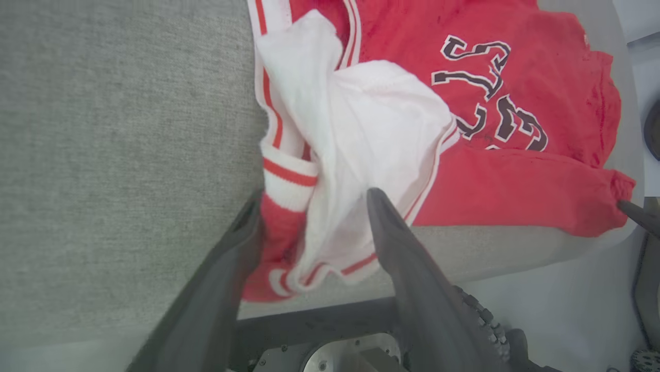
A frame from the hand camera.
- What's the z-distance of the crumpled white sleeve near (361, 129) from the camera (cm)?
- 12.0cm
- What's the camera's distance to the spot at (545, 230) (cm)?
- 26.9cm
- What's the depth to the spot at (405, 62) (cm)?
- 17.9cm
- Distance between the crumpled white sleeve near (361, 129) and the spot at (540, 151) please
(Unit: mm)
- 223mm
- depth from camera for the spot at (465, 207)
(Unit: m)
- 0.202m
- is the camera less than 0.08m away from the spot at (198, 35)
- No
